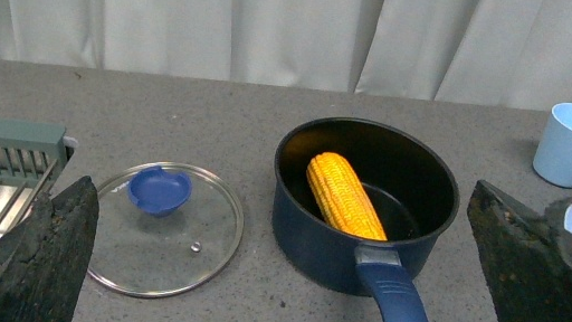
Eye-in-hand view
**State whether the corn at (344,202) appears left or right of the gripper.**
My answer: right.

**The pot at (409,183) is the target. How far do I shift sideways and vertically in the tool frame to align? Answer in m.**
You'd move 0.174 meters right and 0.240 meters down.

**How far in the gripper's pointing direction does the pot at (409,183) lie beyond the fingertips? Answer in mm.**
298 millimeters forward.

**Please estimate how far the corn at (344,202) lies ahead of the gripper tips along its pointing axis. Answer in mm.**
That'd be 240 millimeters.

